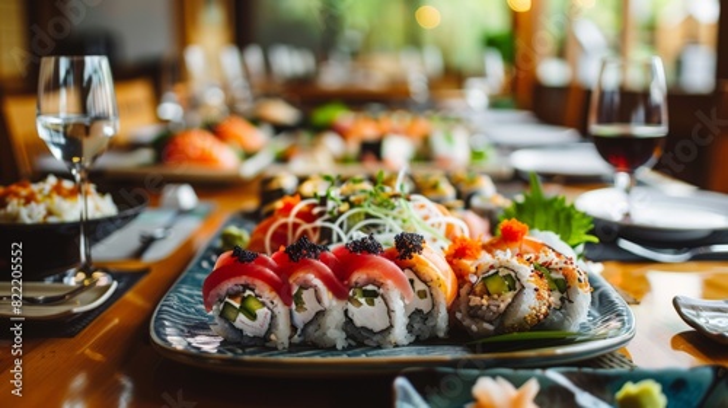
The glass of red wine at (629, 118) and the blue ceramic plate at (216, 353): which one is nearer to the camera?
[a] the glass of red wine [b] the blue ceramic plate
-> b
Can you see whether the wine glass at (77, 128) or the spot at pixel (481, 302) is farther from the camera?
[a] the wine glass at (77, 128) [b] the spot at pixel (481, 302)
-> a
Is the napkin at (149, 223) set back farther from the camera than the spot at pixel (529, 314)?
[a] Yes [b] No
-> a
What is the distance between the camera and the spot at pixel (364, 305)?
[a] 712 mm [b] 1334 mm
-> a
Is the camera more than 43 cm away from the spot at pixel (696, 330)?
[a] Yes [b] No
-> a
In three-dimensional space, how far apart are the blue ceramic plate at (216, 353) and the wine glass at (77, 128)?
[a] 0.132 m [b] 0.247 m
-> b
